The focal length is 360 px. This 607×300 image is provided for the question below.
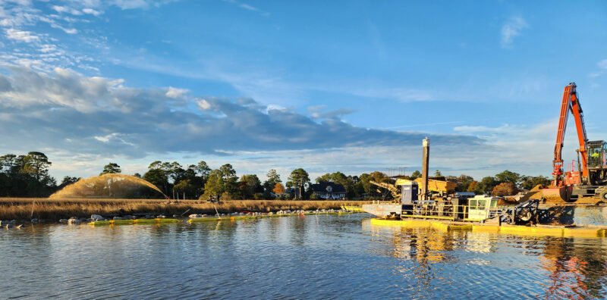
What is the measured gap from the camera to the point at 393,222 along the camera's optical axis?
53281mm

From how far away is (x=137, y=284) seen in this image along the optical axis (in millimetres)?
19234

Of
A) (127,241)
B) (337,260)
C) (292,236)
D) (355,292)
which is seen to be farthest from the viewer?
(292,236)

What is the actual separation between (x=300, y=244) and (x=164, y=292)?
1846cm

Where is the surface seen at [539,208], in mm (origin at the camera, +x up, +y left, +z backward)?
(-7563, -30398, -46719)

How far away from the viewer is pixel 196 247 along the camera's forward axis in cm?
3145

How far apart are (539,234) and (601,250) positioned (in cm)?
984

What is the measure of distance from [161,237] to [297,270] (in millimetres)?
20325

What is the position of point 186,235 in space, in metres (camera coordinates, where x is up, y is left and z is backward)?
(-9.26, 12.61, -39.06)

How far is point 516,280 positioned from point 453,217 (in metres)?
29.7

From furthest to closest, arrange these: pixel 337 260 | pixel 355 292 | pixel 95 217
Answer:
pixel 95 217, pixel 337 260, pixel 355 292

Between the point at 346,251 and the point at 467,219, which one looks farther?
the point at 467,219

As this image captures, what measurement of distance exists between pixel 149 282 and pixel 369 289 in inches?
465

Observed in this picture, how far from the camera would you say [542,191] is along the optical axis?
2162 inches

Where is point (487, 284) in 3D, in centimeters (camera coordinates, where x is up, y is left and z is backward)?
(-735, -1004, -1981)

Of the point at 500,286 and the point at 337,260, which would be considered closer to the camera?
the point at 500,286

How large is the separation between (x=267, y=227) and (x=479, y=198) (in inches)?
1126

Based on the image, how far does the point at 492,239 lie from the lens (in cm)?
3647

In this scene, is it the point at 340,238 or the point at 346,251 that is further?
the point at 340,238

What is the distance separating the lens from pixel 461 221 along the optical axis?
47594mm

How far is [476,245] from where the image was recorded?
33.3m

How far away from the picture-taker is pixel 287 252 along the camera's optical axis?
29750 millimetres

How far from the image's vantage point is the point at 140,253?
92.6 feet
